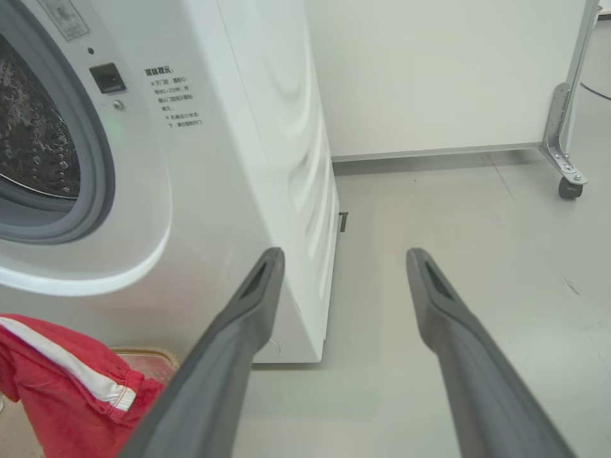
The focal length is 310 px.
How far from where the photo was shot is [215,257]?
355mm

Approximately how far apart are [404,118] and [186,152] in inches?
27.84

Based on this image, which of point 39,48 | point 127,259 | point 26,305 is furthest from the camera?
point 26,305

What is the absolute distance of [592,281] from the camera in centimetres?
53.9

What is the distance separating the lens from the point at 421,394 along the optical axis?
453 mm

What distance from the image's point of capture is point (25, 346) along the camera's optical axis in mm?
289

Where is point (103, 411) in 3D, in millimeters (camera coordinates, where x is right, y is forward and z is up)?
(-209, 316, -187)

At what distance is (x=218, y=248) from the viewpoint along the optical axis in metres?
0.345

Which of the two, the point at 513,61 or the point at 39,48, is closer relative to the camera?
the point at 39,48

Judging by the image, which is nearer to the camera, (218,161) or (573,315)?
(218,161)

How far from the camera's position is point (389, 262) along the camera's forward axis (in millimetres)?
691

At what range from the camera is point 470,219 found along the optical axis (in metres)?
0.747

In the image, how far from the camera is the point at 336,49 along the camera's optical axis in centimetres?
76.5

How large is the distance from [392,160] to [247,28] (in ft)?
2.703

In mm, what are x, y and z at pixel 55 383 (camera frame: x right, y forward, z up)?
(-244, 302, -150)

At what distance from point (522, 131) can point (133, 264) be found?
0.935 m

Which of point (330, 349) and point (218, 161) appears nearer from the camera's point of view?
point (218, 161)

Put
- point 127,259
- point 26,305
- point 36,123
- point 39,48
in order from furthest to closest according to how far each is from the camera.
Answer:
point 36,123 → point 26,305 → point 127,259 → point 39,48

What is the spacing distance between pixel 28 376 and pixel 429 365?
50.8 centimetres

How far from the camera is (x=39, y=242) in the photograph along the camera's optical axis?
39.6 cm

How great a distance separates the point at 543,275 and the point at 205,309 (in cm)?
62.1

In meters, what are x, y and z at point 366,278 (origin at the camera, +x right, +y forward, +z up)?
(0.127, 0.666, -0.107)
